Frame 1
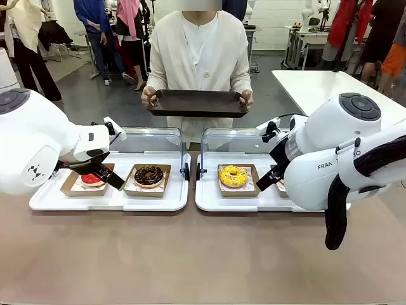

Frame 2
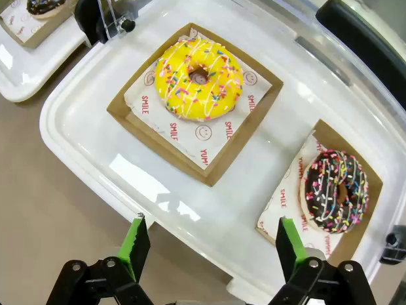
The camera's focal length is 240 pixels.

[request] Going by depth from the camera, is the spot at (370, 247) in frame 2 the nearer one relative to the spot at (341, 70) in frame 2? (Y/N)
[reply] Y
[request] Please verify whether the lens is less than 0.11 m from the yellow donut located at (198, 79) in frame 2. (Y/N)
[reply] N
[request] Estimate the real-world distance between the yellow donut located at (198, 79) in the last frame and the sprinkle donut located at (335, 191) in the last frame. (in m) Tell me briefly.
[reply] I'd say 0.191 m.
